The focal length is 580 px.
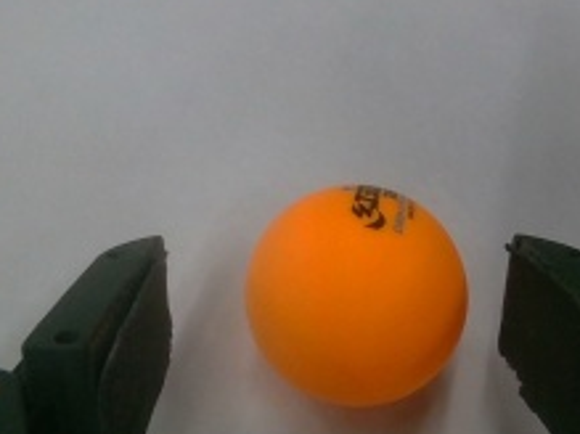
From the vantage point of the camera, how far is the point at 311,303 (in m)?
0.090

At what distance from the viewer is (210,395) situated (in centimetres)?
11.2

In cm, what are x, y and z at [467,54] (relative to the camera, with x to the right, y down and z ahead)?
(6.0, -5.5, 19.7)

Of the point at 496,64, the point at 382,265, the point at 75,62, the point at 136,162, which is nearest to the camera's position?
the point at 382,265

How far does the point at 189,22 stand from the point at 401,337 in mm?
137

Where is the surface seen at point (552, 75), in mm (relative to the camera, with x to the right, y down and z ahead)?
(88, -47, 196)

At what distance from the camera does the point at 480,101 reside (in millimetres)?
182

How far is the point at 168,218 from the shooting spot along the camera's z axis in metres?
0.138

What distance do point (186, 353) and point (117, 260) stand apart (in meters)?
0.038

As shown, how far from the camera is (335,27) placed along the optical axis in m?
0.196

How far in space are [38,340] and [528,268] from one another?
0.232 ft

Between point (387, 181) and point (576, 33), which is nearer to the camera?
point (387, 181)

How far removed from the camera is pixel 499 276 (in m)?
0.140

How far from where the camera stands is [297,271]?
0.299 feet

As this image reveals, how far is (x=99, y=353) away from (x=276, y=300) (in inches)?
1.35

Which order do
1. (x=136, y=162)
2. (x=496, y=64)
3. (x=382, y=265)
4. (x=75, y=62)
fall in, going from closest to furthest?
(x=382, y=265) → (x=136, y=162) → (x=75, y=62) → (x=496, y=64)

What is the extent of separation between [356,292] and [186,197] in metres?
0.067

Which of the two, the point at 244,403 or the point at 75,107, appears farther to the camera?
the point at 75,107

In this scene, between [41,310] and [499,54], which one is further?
[499,54]

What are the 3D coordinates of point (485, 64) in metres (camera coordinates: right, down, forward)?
(0.065, -0.050, 0.194)

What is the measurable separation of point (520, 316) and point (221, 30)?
13.5cm

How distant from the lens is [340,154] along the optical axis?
0.159 m

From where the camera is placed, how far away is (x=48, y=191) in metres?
0.138
